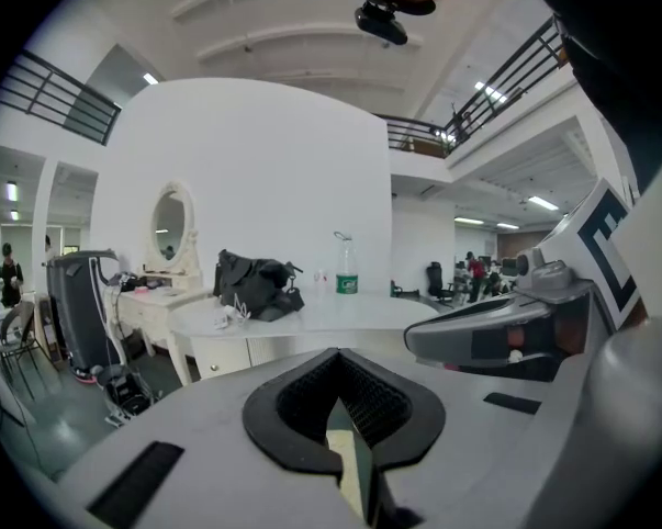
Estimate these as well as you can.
Q: What's the length of the vector from point 372,167 to point 432,350, in cm? A rough figure will do. Number only.
A: 119
Q: Between point 471,173 and point 400,249, how far is it, in cm? A rough figure will do. Number only.
A: 209
Q: Which is closer to where the photo was taken from, point 377,209 or point 242,294?
A: point 242,294
Q: Tell me how far into the scene point 471,173 sits, measured from the camera. Give it in cm. A rough figure will do. Number only.
A: 203
